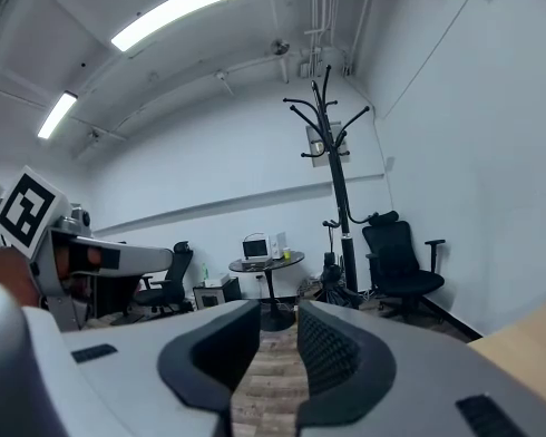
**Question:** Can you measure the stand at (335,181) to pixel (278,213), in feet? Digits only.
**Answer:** 4.6

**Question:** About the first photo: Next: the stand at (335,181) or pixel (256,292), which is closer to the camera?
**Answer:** stand at (335,181)

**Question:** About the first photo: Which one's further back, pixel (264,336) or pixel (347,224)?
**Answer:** pixel (264,336)

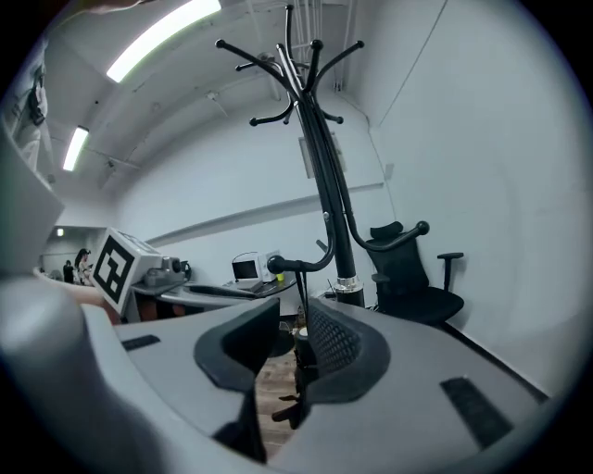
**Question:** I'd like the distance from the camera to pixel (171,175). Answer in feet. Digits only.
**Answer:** 5.5

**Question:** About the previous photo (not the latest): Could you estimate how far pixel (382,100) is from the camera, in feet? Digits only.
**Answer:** 4.8

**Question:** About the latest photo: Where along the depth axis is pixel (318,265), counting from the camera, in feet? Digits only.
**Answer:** 0.6

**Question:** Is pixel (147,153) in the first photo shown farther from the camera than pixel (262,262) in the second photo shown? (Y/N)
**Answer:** Y.

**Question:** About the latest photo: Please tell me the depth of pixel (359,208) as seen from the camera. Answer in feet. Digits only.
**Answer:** 4.7

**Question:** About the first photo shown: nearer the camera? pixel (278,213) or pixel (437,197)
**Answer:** pixel (437,197)

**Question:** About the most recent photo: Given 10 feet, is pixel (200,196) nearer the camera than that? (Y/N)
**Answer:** Y.

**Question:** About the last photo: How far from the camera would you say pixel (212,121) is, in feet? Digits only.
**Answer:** 5.3

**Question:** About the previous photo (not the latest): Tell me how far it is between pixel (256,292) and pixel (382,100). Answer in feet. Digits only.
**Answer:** 9.2

